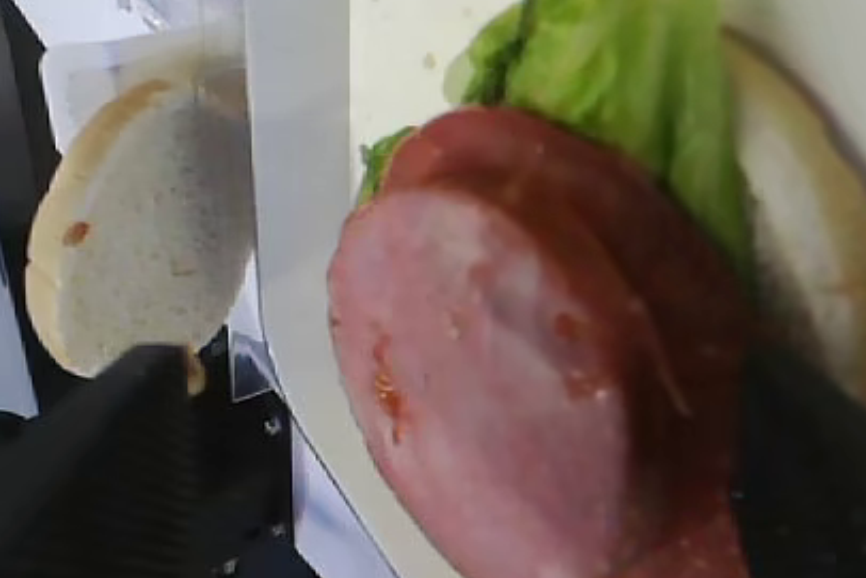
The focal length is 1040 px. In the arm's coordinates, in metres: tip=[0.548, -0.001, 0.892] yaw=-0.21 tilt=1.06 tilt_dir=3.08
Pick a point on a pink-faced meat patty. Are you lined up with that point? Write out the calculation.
Pink-faced meat patty: pixel (491, 406)
Going straight down, the gripper lands at: (570, 383)
Error right in the image ≈ -0.012 m
Error up in the image ≈ -0.012 m
Image right, in the arm's axes = (cos(yaw), sin(yaw)) = (cos(-0.21), sin(-0.21)) = (0.978, -0.208)
Image up, in the arm's axes = (-sin(yaw), cos(yaw)) = (0.208, 0.978)
Move = error right · image right + error up · image up = -0.012 · (0.978, -0.208) + (-0.012) · (0.208, 0.978) = (-0.014, -0.009) m
Target = tip + move = (0.548, -0.001) + (-0.014, -0.009) = (0.534, -0.010) m
Length of the move = √((-0.014)² + (-0.009)²) = 0.017 m
Lined up (within 0.02 m)? 0.017 < 0.02, so yes
